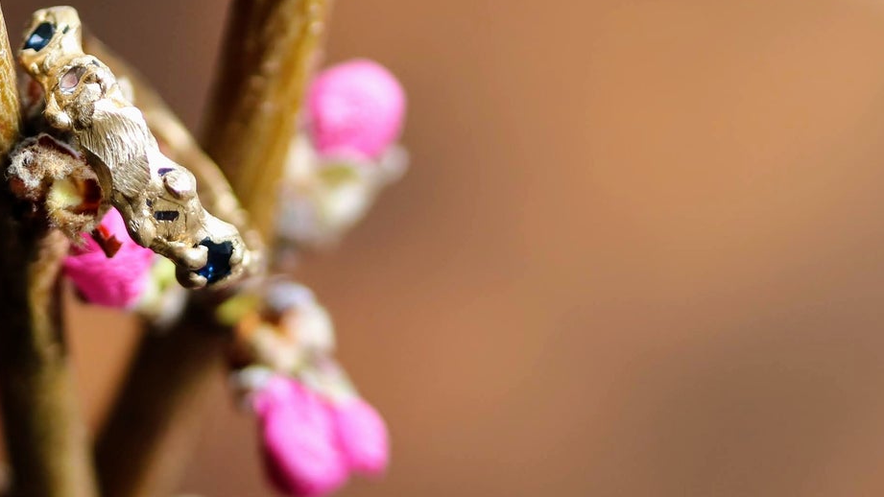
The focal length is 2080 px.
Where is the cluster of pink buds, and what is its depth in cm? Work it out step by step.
Position in the image: (301, 392)
Endpoints: (256, 288), (341, 485)
Size in pixels = sqrt((341 - 256)**2 + (485 - 288)**2) = 215 px
True size ~ 1.7 cm
Depth = focal length * true size / size in pixels = 2080 * 1.7 / 215 = 16.4 cm
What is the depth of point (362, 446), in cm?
16.3
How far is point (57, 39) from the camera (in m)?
0.14
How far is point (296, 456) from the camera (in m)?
0.16
